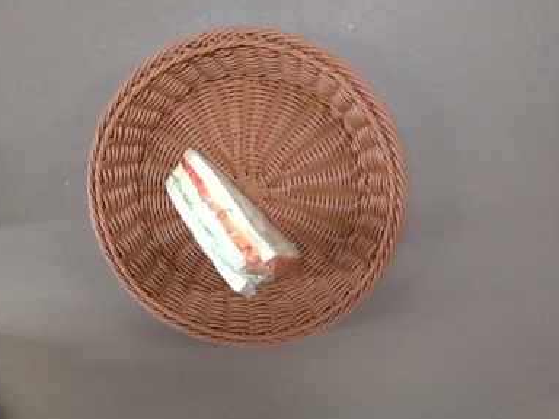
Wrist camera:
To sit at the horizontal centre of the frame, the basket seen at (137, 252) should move right.
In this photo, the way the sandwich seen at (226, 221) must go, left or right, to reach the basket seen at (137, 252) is left.
